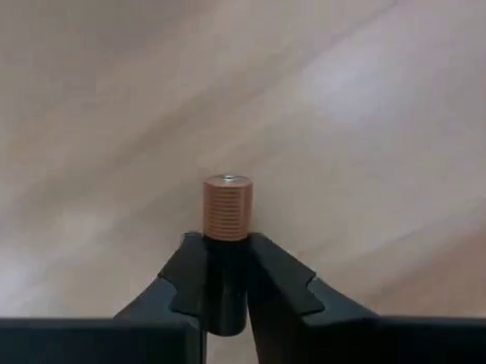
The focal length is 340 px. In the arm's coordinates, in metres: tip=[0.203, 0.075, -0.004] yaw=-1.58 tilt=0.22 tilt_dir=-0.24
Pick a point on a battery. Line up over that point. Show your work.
Battery: pixel (227, 205)
Spot straight below the gripper: (230, 250)
Offset right in the picture ≈ -0.002 m
Offset up in the picture ≈ 0.017 m
Picture right, in the arm's axes = (cos(yaw), sin(yaw)) = (cos(-1.58), sin(-1.58)) = (-0.009, -1.000)
Picture up, in the arm's axes = (-sin(yaw), cos(yaw)) = (1.000, -0.009)
Move = offset right · picture right + offset up · picture up = -0.002 · (-0.009, -1.000) + 0.017 · (1.000, -0.009) = (0.017, 0.002) m
Target = tip + move = (0.203, 0.075) + (0.017, 0.002) = (0.220, 0.077) m
Distance to move = √(0.017² + 0.002²) = 0.017 m
Already lined up (within 0.02 m)? 0.017 < 0.02, so yes
